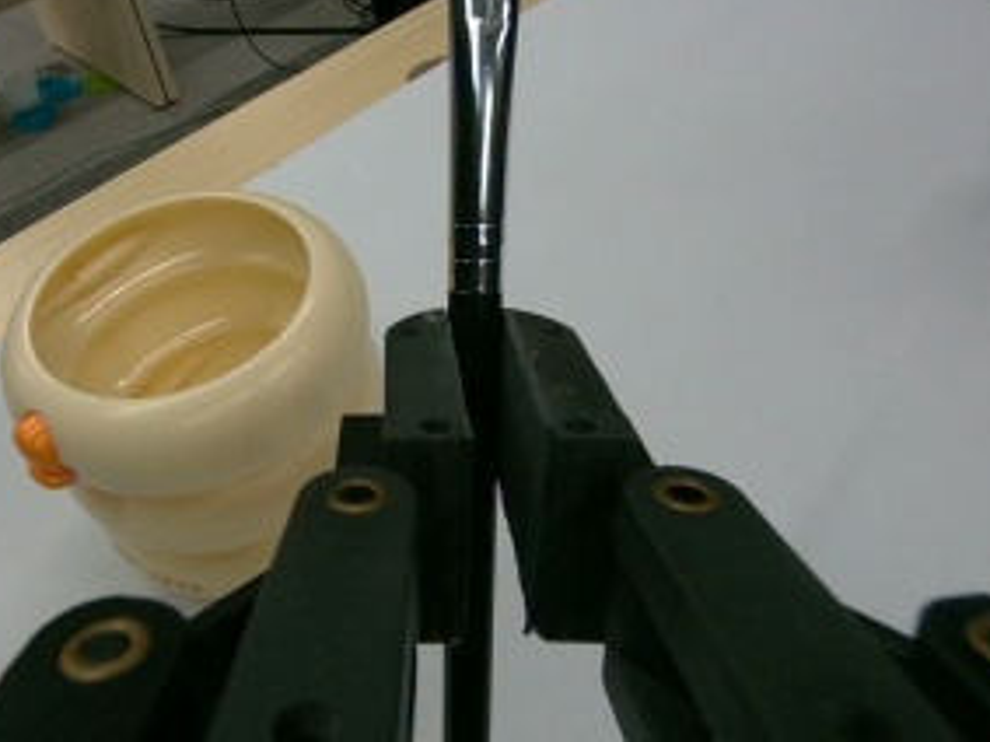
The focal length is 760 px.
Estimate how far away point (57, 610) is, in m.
0.25
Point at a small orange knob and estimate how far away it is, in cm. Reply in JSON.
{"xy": [54, 474], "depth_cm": 19.2}
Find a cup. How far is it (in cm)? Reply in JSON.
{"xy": [187, 348], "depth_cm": 26.6}
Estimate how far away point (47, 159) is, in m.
1.64
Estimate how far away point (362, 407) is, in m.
0.22
